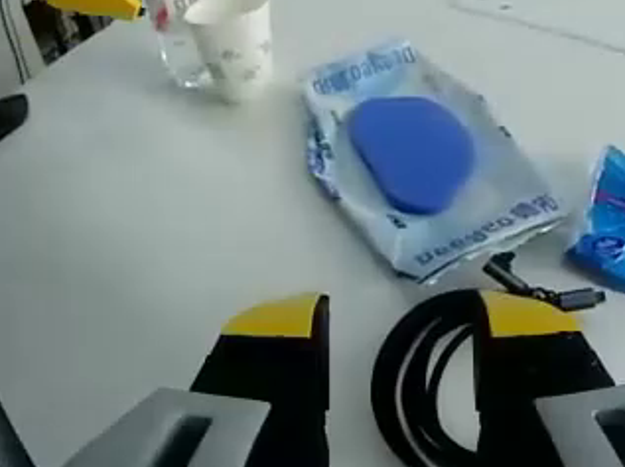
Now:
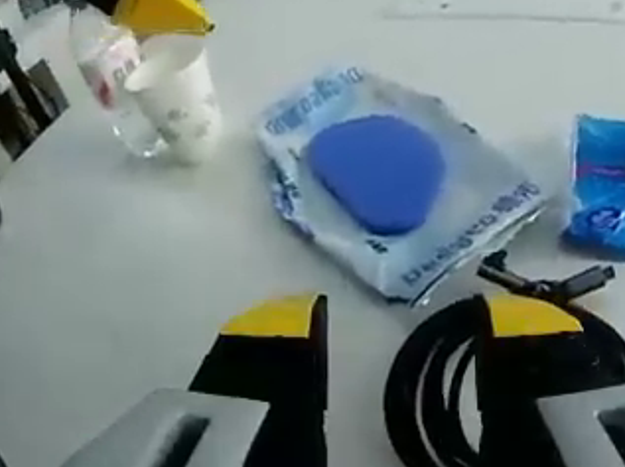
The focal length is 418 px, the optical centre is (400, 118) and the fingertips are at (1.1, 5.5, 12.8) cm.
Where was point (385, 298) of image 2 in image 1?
[395, 271]
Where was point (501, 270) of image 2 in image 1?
[506, 271]
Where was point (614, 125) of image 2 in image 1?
out of view
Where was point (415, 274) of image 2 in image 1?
[427, 257]
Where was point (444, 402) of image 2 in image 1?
[425, 385]
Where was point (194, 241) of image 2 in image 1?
[222, 179]
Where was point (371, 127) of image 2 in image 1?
[414, 108]
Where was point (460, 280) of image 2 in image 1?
[467, 270]
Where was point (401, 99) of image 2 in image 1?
[446, 88]
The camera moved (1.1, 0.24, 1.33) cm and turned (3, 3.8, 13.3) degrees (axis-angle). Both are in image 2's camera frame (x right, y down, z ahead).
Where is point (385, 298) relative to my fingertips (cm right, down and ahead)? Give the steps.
Same point in image 1: (395, 271)
Lens distortion: too large to triangulate
Depth by eye ≈ 19.2 cm
Right of the camera ≈ -0.7 cm
Down from the camera ≈ 8.9 cm
Offset = (right, down, depth) - fingertips = (-0.7, 8.9, 19.2) - (1.1, 5.5, 12.8) = (-1.8, 3.4, 6.4) cm
Between the fingers? no
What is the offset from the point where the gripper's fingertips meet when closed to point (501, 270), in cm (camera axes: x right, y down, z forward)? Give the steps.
Same point in image 1: (506, 271)
Lens distortion: too large to triangulate
Depth by eye ≈ 18.6 cm
Right of the camera ≈ 4.8 cm
Down from the camera ≈ 7.3 cm
Offset = (right, down, depth) - fingertips = (4.8, 7.3, 18.6) - (1.1, 5.5, 12.8) = (3.7, 1.8, 5.8) cm
Between the fingers? no
